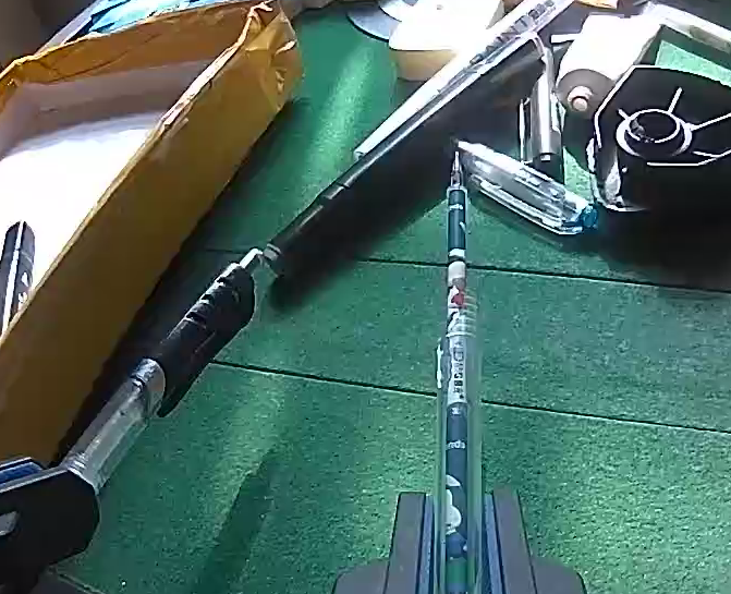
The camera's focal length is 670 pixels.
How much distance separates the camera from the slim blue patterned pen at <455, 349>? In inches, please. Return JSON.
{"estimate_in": 5.6}
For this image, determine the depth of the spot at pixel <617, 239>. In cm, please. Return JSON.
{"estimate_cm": 20.2}
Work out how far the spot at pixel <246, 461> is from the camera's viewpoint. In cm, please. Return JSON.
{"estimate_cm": 18.8}
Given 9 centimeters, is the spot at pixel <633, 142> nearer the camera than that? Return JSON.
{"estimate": false}
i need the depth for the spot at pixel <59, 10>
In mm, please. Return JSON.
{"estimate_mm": 1767}
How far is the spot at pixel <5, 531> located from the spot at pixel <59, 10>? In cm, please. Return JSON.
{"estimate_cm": 209.5}
